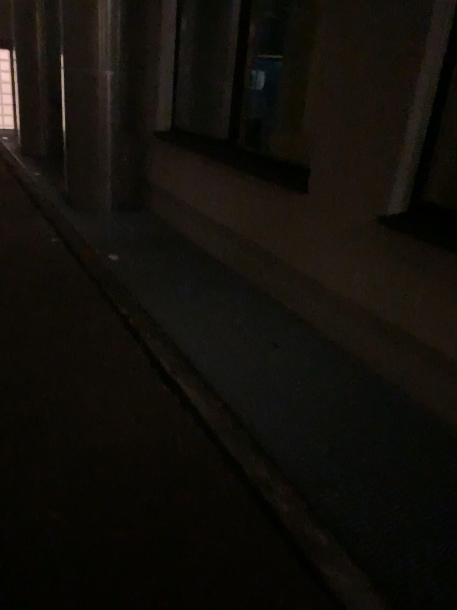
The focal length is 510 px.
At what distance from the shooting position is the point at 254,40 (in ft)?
13.1

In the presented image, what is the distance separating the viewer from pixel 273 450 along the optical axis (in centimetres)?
212

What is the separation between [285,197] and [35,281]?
6.02 feet

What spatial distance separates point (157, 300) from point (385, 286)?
4.87 feet

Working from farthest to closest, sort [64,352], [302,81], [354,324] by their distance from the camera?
[302,81]
[354,324]
[64,352]

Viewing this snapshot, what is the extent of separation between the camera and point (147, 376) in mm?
2582

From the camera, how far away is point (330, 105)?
116 inches

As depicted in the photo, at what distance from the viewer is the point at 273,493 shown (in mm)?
1901

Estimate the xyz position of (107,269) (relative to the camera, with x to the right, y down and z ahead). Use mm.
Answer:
(-904, -218, 3822)

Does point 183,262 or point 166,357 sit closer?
point 166,357

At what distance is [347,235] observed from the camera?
2930 mm

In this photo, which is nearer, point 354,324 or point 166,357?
point 166,357

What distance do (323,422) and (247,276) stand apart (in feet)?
5.82

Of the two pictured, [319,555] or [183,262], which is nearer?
[319,555]

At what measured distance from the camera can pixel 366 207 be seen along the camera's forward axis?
109 inches

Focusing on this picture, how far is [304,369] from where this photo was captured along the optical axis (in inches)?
109

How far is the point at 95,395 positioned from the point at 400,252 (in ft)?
5.46

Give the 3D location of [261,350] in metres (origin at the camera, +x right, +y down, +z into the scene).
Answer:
(0.20, 0.30, 2.90)

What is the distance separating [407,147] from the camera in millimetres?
2494

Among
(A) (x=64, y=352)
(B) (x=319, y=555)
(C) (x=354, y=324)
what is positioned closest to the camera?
(B) (x=319, y=555)

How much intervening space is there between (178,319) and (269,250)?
2.96 feet

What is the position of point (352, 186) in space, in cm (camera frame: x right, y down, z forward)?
(70, -63, 286)

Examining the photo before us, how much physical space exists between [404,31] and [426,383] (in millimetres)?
1697
